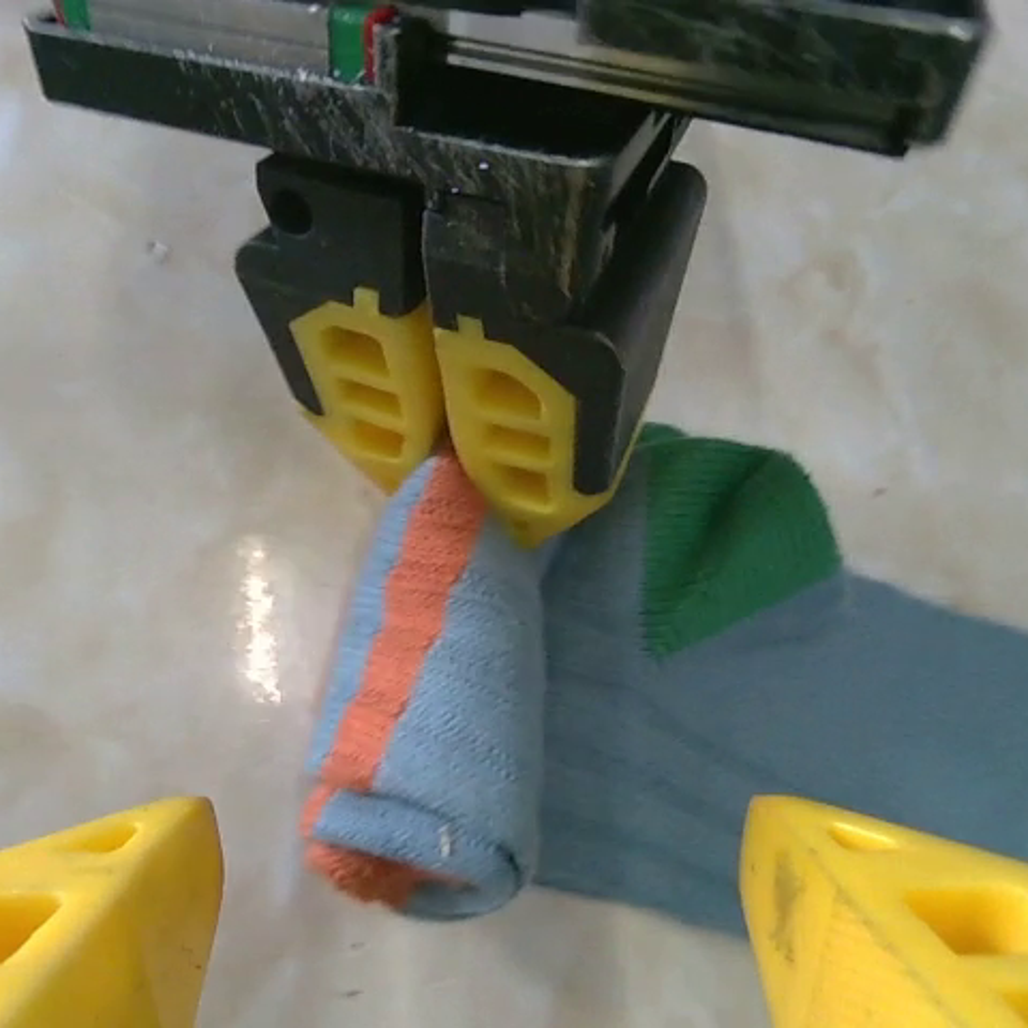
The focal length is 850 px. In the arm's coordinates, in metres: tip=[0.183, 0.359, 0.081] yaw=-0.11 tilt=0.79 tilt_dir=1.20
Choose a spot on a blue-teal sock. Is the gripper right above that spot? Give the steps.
Blue-teal sock: at (797, 686)
Where the gripper would land: (430, 831)
Error right in the image ≈ 0.089 m
Error up in the image ≈ 0.027 m
Image right, in the arm's axes = (cos(yaw), sin(yaw)) = (cos(-0.11), sin(-0.11)) = (0.994, -0.110)
Image up, in the arm's axes = (-sin(yaw), cos(yaw)) = (0.110, 0.994)
Move = error right · image right + error up · image up = 0.089 · (0.994, -0.110) + 0.027 · (0.110, 0.994) = (0.091, 0.017) m
New position = tip + move = (0.183, 0.359) + (0.091, 0.017) = (0.274, 0.376) m
Distance to move = √(0.091² + 0.017²) = 0.093 m
Lined up (within 0.02 m)? 0.093 ≥ 0.02, so no
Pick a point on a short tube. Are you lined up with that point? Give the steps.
Short tube: at (433, 707)
Where the gripper would land: (430, 831)
Error right in the image ≈ 0.001 m
Error up in the image ≈ 0.018 m
Image right, in the arm's axes = (cos(yaw), sin(yaw)) = (cos(-0.11), sin(-0.11)) = (0.994, -0.110)
Image up, in the arm's axes = (-sin(yaw), cos(yaw)) = (0.110, 0.994)
Move = error right · image right + error up · image up = 0.001 · (0.994, -0.110) + 0.018 · (0.110, 0.994) = (0.003, 0.018) m
New position = tip + move = (0.183, 0.359) + (0.003, 0.018) = (0.186, 0.377) m
Distance to move = √(0.003² + 0.018²) = 0.018 m
Lined up (within 0.02 m)? 0.018 < 0.02, so yes
